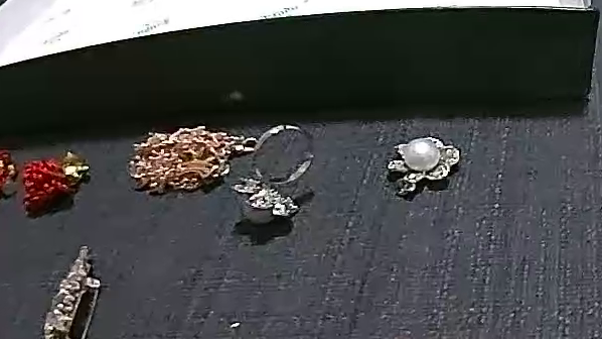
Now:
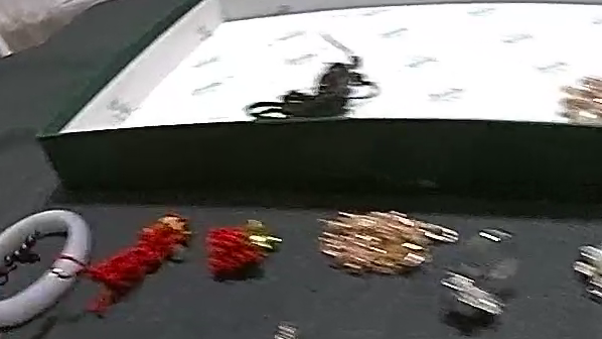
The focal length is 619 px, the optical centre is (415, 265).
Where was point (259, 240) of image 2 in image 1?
[70, 170]
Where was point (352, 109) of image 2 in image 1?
hidden
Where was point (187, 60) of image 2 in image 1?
[43, 14]
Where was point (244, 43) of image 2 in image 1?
out of view
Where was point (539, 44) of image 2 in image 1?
out of view
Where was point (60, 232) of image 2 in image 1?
out of view
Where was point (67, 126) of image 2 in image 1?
out of view
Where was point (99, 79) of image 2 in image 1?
out of view
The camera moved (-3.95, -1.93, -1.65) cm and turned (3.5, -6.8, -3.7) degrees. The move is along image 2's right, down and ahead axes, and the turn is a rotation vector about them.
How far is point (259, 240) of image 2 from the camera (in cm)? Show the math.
In image 1: (70, 170)
Lens distortion: too large to triangulate
Depth ~ 22.5 cm
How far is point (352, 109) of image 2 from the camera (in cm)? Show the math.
In image 1: hidden, so can't triangulate
Depth ~ 30.0 cm
